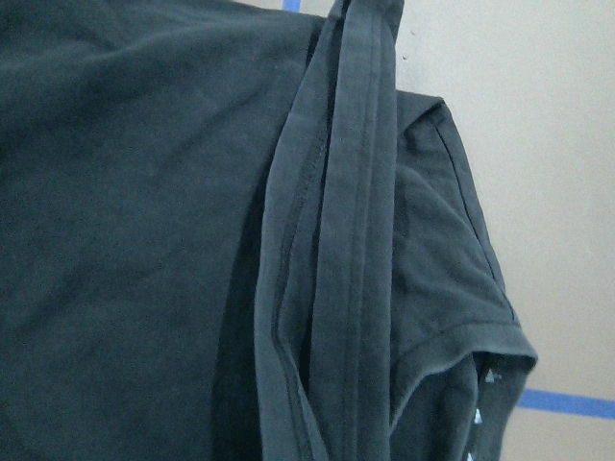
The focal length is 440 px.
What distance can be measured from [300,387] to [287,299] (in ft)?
0.125

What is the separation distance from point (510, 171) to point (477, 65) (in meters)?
0.074

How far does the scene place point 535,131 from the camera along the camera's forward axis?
286mm

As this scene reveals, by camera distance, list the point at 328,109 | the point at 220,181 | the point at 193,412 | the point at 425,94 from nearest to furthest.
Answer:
the point at 193,412
the point at 220,181
the point at 328,109
the point at 425,94

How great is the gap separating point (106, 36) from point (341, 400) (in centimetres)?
19.8

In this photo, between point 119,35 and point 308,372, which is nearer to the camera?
point 308,372

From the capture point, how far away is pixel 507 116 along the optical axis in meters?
0.283

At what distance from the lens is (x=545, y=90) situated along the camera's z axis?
0.980 feet

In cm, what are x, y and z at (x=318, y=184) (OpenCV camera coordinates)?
(0.5, -2.2, 21.8)

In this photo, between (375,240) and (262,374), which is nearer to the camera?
(262,374)

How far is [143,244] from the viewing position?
0.193 meters

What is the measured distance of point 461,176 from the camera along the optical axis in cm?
25.1

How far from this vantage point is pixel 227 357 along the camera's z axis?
0.623ft

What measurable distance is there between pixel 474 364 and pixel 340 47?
0.178 m

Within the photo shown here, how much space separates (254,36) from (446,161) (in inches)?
4.91

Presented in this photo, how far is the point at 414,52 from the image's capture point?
275 mm

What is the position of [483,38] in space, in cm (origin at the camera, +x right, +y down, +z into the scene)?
(11.6, -12.7, 29.5)

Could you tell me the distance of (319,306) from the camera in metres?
0.199

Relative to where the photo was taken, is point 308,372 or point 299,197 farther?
point 299,197

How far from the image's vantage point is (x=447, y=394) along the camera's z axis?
0.212m

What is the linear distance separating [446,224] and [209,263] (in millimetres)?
123

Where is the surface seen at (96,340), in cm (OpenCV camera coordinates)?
(-8.5, 4.5, 17.7)

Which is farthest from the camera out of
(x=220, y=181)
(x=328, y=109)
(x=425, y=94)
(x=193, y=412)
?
(x=425, y=94)
